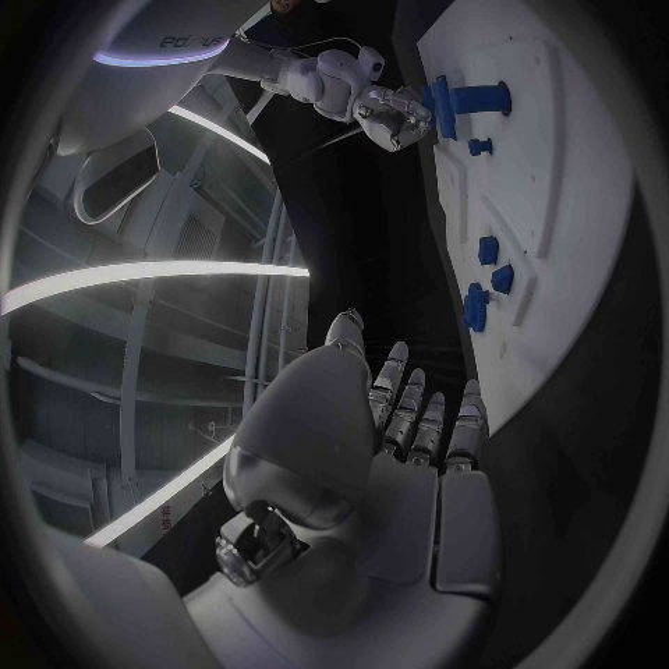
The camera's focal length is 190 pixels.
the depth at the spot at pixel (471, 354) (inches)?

12.2 in

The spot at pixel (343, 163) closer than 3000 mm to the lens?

yes

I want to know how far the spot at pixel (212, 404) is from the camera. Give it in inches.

80.1 in

